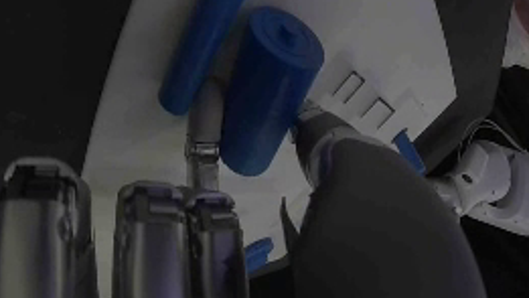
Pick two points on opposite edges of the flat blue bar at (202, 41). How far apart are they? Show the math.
Actual span ≈ 1.4 cm
Edges: (183, 34), (219, 48)
Span in the image = √((219 - 183)² + (48 - 34)²) = 39 px
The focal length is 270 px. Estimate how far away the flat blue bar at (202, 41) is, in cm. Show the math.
Depth = focal length × actual span / span in the image = 270 × 1.4 / 39 = 9.7 cm
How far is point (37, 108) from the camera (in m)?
0.098
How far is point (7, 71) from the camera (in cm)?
8.1
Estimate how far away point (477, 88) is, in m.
0.335
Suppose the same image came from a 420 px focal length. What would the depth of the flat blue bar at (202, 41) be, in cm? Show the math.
Depth = focal length × actual span / span in the image = 420 × 1.4 / 39 = 15.1 cm
